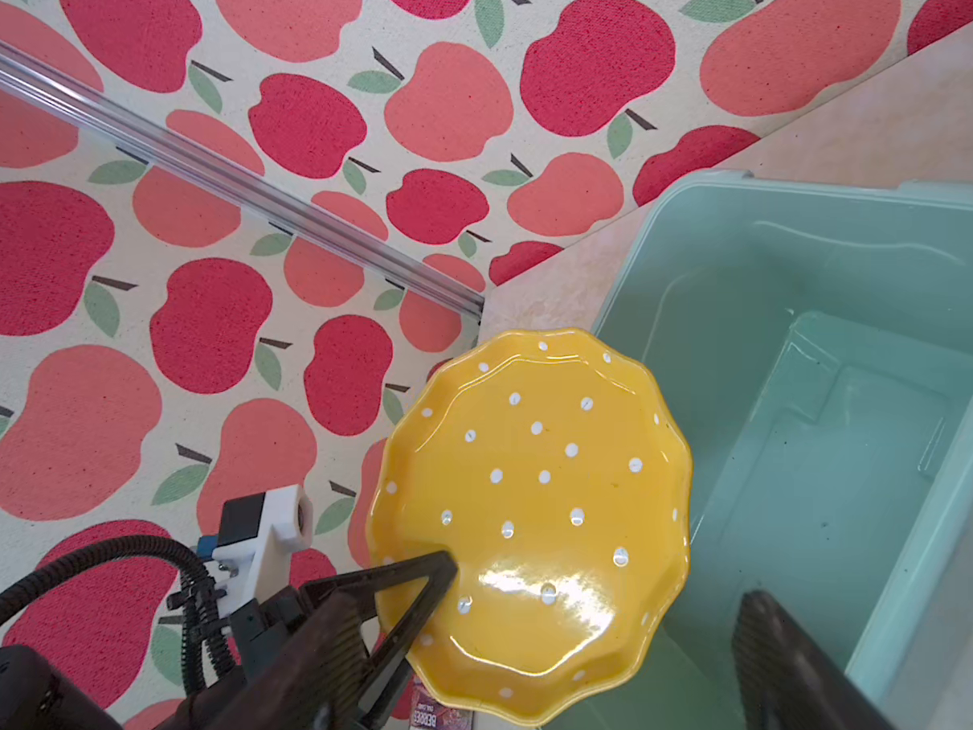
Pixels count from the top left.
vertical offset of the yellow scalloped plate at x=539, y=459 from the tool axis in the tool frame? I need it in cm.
down: 13.0 cm
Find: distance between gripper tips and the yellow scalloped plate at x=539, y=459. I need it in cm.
approximately 23.0 cm
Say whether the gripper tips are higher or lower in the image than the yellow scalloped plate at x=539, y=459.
lower
